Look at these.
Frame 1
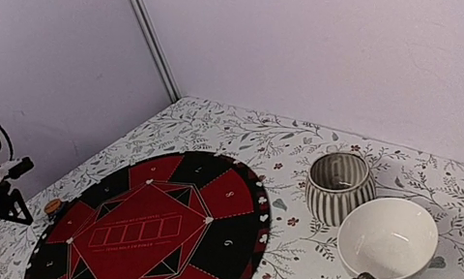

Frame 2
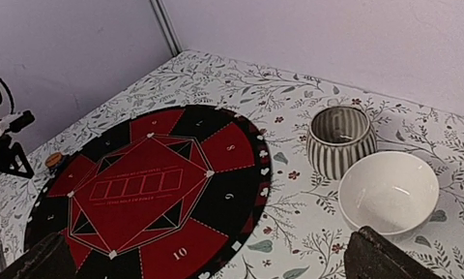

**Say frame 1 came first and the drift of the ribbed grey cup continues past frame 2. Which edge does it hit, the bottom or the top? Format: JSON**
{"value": "the top"}

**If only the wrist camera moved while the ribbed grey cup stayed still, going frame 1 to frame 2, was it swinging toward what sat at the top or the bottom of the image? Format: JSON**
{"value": "the bottom"}

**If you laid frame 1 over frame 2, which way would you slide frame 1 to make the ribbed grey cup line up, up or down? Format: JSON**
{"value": "up"}

